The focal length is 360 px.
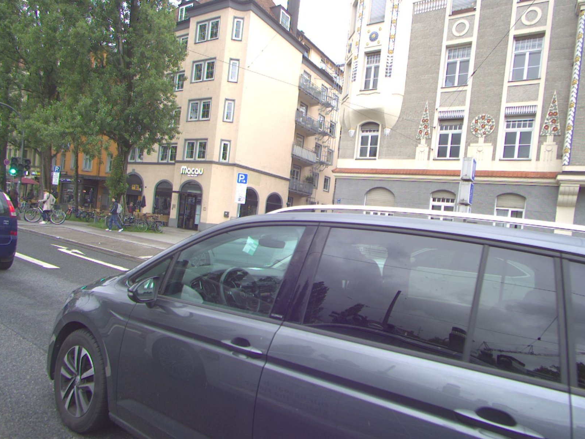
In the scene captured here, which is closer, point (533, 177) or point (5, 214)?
point (5, 214)

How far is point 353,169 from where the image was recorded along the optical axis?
2170cm

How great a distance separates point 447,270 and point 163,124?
21317mm

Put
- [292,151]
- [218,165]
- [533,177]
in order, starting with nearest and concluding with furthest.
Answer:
[533,177]
[218,165]
[292,151]

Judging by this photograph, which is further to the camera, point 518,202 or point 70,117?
point 70,117

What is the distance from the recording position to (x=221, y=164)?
2767 centimetres

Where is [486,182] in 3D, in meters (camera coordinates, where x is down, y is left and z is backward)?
(-1.79, -9.71, -17.53)

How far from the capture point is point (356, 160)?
21.7m

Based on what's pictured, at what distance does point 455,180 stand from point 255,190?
52.3 feet

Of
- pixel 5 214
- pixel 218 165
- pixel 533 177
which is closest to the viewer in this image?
pixel 5 214

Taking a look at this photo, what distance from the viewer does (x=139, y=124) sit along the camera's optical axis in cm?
2184

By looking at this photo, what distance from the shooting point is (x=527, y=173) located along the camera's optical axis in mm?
16501

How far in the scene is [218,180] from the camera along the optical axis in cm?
2777

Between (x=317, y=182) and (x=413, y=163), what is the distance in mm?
20115

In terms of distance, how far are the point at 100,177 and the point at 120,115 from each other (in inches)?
672

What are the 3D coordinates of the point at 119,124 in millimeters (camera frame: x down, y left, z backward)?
(-4958, 9342, -20309)

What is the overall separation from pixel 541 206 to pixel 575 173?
6.33 ft

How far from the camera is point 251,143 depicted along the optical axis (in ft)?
94.1

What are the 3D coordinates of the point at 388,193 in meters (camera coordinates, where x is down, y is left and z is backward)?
(-1.45, -5.59, -20.64)

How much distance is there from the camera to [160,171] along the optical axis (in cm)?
3263

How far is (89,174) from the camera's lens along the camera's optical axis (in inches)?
1499

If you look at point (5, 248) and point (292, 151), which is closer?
point (5, 248)

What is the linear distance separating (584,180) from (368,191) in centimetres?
1027
